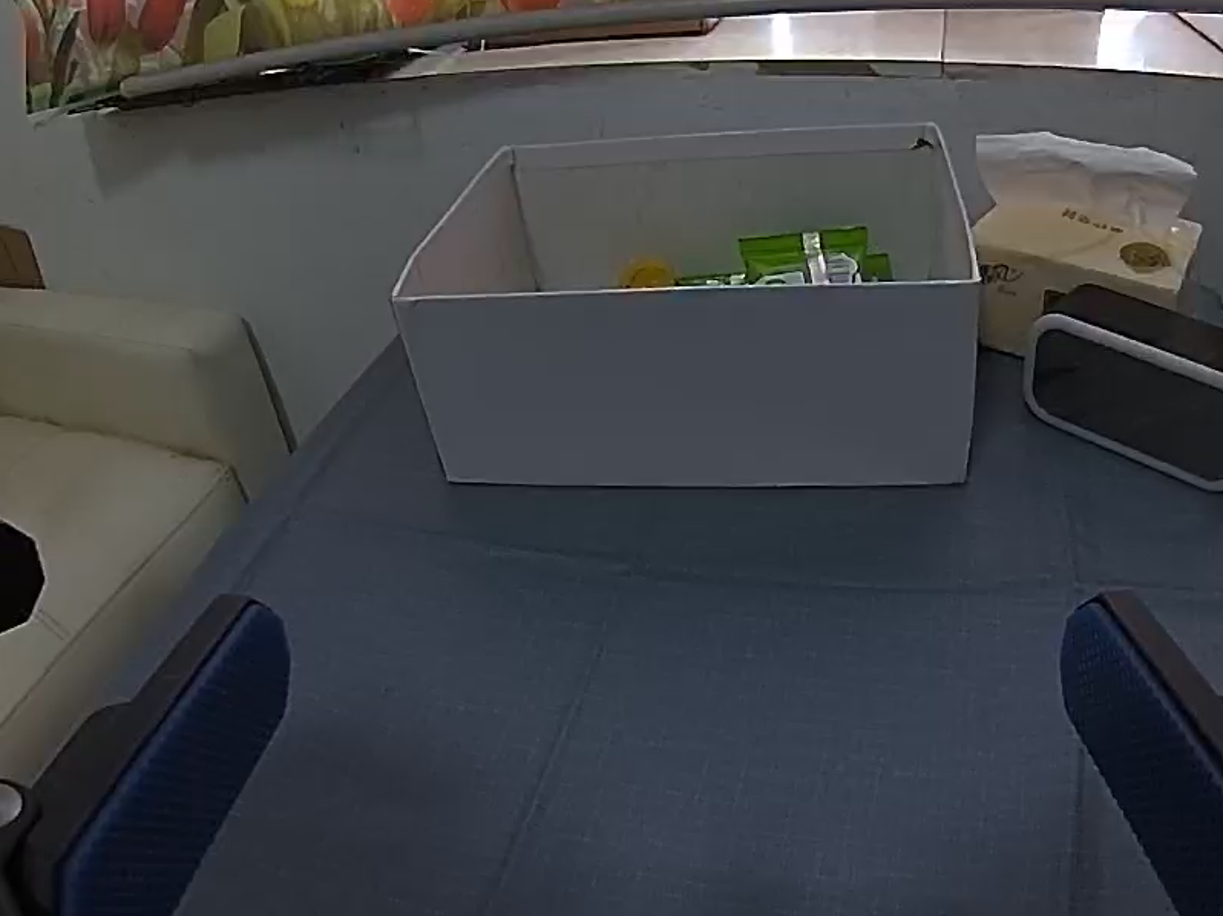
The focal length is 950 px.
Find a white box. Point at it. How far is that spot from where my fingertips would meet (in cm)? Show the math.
Where the fingertips would meet: at (673, 591), depth ≈ 12.9 cm
White box: at (549, 376), depth ≈ 46.0 cm
Forward = object depth − fingertip depth = 46.0 − 12.9 = 33.1 cm
Right of the fingertips ≈ -5.8 cm
Down from the fingertips ≈ -1.5 cm
Total distance = √(forward² + right² + down²) = √(33.1² + (-5.8)² + (-1.5)²) = 33.6 cm
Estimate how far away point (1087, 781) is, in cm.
30.8
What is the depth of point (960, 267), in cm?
46.7
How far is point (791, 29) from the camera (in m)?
0.757
